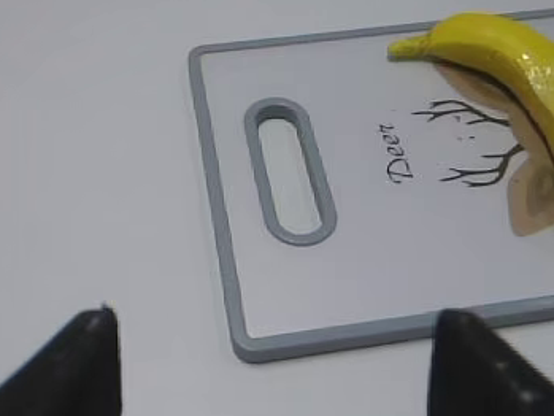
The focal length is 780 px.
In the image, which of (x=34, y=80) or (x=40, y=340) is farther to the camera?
(x=34, y=80)

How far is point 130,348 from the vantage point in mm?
380

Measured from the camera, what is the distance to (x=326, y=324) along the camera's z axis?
0.38 metres

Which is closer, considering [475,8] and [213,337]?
[213,337]

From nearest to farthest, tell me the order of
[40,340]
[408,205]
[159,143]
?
[40,340], [408,205], [159,143]

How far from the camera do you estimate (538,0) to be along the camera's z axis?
54.6cm

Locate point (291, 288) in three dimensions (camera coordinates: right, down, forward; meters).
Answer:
(0.007, 0.040, 0.396)

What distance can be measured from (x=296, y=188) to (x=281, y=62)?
0.10 m

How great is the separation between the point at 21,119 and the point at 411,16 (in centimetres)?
26.9

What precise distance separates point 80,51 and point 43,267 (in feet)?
0.56

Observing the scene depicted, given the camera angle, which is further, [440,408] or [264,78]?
[264,78]

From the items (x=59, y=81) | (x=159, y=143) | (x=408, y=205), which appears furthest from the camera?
(x=59, y=81)

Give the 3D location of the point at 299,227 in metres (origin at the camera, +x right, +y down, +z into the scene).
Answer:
(0.012, 0.011, 0.422)

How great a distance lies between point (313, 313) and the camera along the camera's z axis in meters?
0.39

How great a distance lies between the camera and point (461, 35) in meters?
0.48

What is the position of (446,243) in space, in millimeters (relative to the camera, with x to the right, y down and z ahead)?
(89, 19, 414)

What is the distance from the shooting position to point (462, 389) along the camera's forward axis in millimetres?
104

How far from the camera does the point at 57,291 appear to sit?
15.69 inches

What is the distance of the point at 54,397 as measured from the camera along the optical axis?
91 mm

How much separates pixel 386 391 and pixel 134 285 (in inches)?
5.35

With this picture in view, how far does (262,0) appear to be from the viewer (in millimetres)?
545

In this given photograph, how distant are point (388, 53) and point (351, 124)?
0.07 metres
